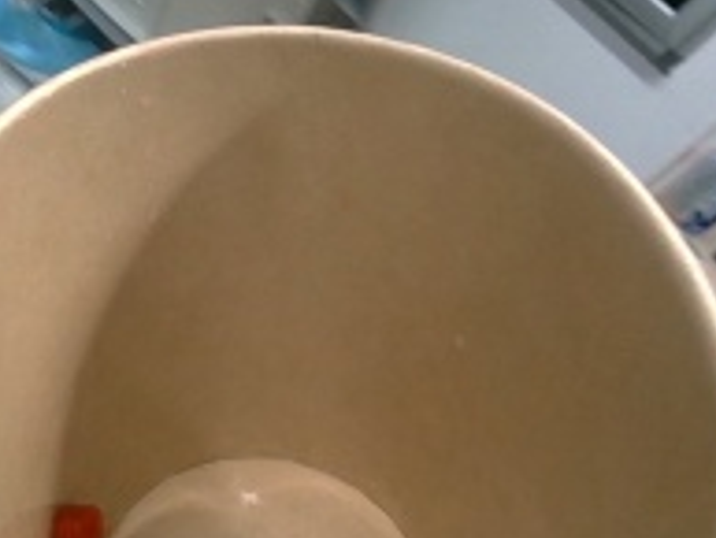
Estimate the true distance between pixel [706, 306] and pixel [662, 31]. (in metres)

1.425 metres

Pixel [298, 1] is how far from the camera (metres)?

0.198 metres

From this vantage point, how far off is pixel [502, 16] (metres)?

1.520 metres

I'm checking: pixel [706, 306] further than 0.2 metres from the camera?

nope

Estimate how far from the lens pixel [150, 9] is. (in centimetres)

24.3 centimetres

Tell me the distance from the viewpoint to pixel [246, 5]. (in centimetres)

21.3 centimetres

